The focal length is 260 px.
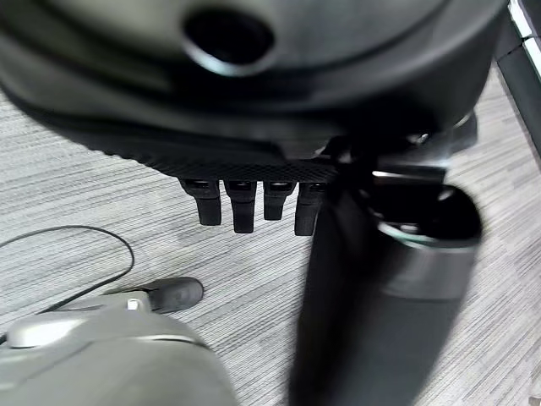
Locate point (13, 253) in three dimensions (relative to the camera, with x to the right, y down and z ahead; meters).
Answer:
(-0.513, 0.077, 0.481)

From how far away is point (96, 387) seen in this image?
5.05 inches

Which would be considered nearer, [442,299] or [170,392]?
[442,299]

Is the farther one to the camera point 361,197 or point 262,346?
point 262,346

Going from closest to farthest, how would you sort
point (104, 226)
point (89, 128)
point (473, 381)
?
point (89, 128), point (104, 226), point (473, 381)

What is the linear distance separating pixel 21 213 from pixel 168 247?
275mm

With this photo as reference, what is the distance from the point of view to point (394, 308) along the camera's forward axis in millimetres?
66

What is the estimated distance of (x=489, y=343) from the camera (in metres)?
0.789

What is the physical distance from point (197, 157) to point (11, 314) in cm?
65.9

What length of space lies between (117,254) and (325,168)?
58.4 cm

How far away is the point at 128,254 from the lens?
0.536 m

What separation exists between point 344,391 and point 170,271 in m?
0.549

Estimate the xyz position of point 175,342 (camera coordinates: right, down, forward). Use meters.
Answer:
(-0.073, 0.088, 0.175)

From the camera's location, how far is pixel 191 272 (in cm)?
56.6

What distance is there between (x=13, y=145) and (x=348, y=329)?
714mm

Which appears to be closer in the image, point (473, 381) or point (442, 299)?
point (442, 299)

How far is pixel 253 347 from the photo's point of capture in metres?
0.588

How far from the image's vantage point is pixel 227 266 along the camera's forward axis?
589mm

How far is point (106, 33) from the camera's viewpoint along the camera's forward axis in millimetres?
43

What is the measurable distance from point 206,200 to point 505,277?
105.8cm

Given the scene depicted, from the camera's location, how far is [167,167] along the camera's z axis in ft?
0.263

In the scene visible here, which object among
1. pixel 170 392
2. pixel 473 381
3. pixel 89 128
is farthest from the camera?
pixel 473 381

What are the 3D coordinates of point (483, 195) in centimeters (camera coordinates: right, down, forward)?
(65.9, -5.6, 84.2)
